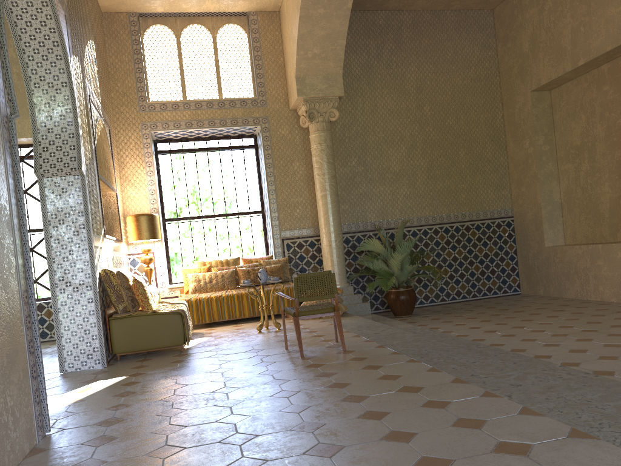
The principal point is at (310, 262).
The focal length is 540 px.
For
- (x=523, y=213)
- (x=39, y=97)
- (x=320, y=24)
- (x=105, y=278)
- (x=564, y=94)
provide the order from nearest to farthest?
(x=39, y=97) < (x=105, y=278) < (x=320, y=24) < (x=564, y=94) < (x=523, y=213)

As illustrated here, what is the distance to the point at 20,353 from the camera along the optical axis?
188 inches

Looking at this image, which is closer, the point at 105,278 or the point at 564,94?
the point at 105,278

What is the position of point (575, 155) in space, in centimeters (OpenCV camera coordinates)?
(684, -277, 1385)

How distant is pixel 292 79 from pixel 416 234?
212 inches

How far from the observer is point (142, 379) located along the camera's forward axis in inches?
291

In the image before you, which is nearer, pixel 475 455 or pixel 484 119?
pixel 475 455

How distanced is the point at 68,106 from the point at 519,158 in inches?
465

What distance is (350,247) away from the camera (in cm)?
1470

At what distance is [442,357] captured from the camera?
6.80 m

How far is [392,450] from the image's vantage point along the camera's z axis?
3903mm

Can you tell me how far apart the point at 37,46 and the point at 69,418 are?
565 cm

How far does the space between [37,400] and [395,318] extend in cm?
957

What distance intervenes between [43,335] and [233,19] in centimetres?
946

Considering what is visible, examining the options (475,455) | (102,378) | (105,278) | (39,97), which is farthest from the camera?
(105,278)

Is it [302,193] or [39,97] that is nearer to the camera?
[39,97]

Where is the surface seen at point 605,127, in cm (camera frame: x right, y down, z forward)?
(702, -322, 1278)

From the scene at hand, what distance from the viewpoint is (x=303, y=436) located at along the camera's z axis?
14.4ft

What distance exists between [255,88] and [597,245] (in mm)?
9439

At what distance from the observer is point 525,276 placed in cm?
1549

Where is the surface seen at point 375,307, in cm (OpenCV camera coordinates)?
(180, 124, 1486)

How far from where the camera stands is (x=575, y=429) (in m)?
3.94

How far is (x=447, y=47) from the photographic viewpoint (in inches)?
604
